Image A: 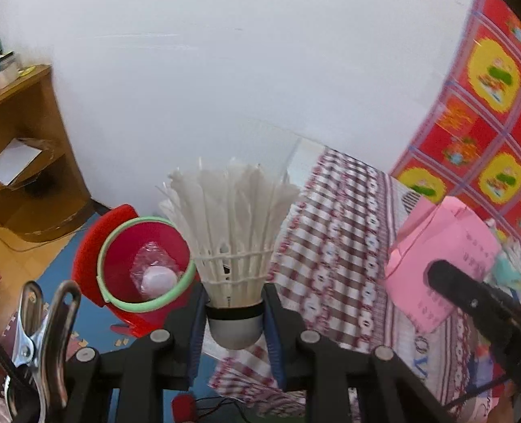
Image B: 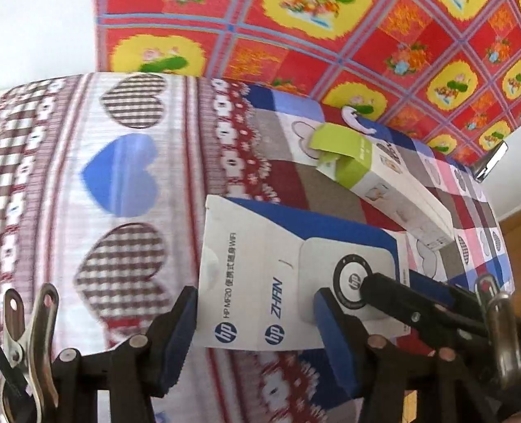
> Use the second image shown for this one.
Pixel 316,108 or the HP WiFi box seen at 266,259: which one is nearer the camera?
The HP WiFi box seen at 266,259 is closest.
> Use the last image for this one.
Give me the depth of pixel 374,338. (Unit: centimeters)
Its depth is about 7.3 centimetres.
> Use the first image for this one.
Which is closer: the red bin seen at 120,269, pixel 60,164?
Going with the red bin seen at 120,269.
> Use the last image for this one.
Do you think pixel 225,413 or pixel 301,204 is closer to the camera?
The closer one is pixel 225,413.
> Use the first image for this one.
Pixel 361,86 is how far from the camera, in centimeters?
The depth is 34.7 centimetres.
